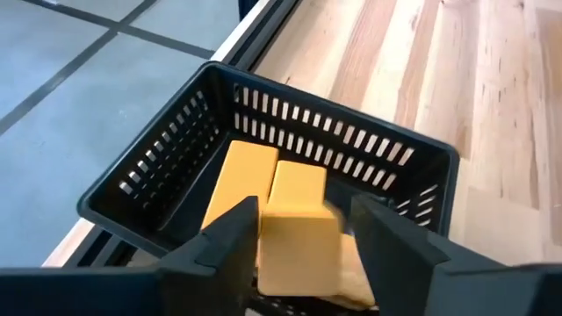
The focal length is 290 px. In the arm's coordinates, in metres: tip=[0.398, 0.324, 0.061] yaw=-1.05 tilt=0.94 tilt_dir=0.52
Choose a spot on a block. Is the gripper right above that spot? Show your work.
Block: at (244, 180)
Where the gripper would land: (306, 227)
Gap right in the picture ~ -0.032 m
Gap up in the picture ~ 0.032 m
Picture right, in the arm's axes = (cos(yaw), sin(yaw)) = (cos(-1.05), sin(-1.05)) = (0.498, -0.867)
Picture up, in the arm's axes = (-sin(yaw), cos(yaw)) = (0.867, 0.498)
Move = gap right * picture right + gap up * picture up = -0.032 * (0.498, -0.867) + 0.032 * (0.867, 0.498) = (0.012, 0.044) m
New position = tip + move = (0.398, 0.324) + (0.012, 0.044) = (0.410, 0.368) m
Distance to move = sqrt(0.012**2 + 0.044**2) = 0.046 m
Lined up (within 0.02 m)? 0.046 >= 0.02, so no
